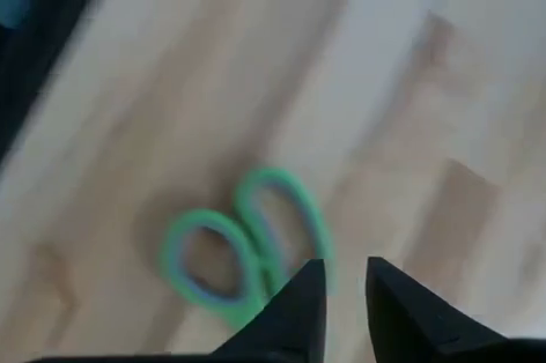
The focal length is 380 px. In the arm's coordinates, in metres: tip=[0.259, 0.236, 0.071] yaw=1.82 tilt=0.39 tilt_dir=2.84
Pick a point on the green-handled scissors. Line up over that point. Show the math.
Green-handled scissors: at (238, 250)
Going straight down, the gripper lands at: (296, 244)
Error right in the picture ≈ -0.027 m
Error up in the picture ≈ -0.001 m
Picture right, in the arm's axes = (cos(yaw), sin(yaw)) = (cos(1.82), sin(1.82)) = (-0.247, 0.969)
Picture up, in the arm's axes = (-sin(yaw), cos(yaw)) = (-0.969, -0.247)
Move = error right × picture right + error up × picture up = -0.027 × (-0.247, 0.969) + (-0.001) × (-0.969, -0.247) = (0.008, -0.026) m
Goal = tip + move = (0.259, 0.236) + (0.008, -0.026) = (0.267, 0.210) m
Length of the move = √(0.008² + (-0.026)²) = 0.027 m
Lined up to begin with (within 0.02 m)? 0.027 ≥ 0.02, so no
